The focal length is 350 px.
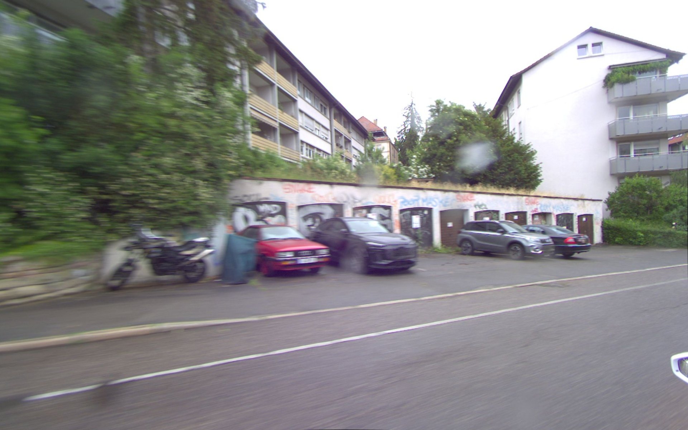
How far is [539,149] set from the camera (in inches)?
1199

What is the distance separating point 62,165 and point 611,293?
1179 cm

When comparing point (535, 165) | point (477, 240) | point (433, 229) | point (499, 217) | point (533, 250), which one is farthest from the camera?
point (535, 165)

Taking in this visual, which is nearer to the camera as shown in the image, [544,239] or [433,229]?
[544,239]

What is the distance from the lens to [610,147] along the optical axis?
29.1 metres

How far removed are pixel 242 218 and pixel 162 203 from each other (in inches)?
190

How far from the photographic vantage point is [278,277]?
9102 millimetres

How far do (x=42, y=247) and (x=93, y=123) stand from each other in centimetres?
267

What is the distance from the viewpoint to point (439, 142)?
85.0 ft

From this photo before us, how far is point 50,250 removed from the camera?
6543mm

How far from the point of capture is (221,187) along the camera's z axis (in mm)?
11614

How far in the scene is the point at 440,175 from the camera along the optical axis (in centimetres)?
2759

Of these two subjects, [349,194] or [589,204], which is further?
[589,204]

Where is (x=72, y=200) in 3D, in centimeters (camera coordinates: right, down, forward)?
(-547, -33, 703)

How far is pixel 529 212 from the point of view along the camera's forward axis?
21.9m

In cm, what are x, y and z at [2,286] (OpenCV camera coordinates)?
(-570, 110, 584)

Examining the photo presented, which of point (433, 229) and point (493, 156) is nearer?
point (433, 229)

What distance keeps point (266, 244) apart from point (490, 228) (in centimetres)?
1074

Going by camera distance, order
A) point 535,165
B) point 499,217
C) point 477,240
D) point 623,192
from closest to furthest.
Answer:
1. point 477,240
2. point 499,217
3. point 623,192
4. point 535,165

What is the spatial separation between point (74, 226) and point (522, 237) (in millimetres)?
14508

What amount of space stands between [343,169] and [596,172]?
2249 centimetres

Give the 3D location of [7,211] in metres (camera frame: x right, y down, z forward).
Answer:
(-6.00, -0.11, 6.24)

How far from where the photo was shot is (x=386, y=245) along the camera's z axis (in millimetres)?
10176
